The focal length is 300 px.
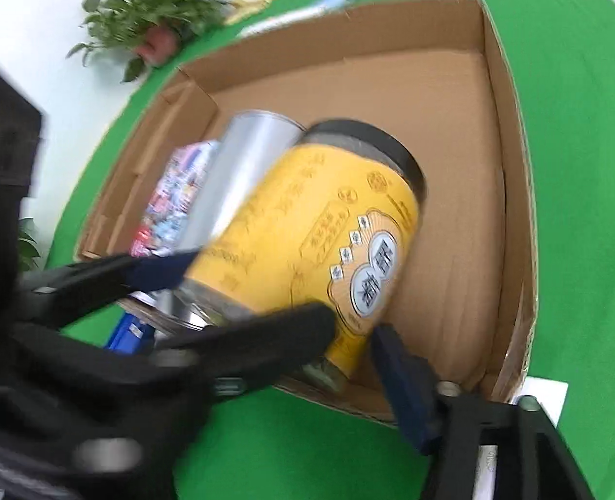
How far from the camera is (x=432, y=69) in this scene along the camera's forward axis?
263mm

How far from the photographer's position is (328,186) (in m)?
0.13

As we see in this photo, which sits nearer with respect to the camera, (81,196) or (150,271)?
(150,271)

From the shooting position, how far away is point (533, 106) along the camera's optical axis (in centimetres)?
20.8

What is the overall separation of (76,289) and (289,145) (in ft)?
0.55

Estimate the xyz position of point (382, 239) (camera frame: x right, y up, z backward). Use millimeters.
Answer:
(34, 5, -135)

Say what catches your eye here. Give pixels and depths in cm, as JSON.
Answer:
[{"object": "potted plant", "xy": [149, 20], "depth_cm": 58.8}]

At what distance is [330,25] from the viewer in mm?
281

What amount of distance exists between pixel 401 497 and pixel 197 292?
190mm

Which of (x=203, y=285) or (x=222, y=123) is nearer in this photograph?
(x=203, y=285)

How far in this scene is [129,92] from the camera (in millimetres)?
860

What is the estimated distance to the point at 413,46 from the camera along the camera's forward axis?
275 mm

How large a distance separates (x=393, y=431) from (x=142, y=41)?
1096 mm

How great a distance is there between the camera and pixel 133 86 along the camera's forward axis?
866mm

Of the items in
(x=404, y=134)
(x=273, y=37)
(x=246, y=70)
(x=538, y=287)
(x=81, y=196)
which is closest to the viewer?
(x=538, y=287)

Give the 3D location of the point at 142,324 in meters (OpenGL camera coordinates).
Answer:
(-0.173, -0.078, -0.275)

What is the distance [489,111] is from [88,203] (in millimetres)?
809

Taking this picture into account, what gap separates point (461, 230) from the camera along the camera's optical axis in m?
0.20
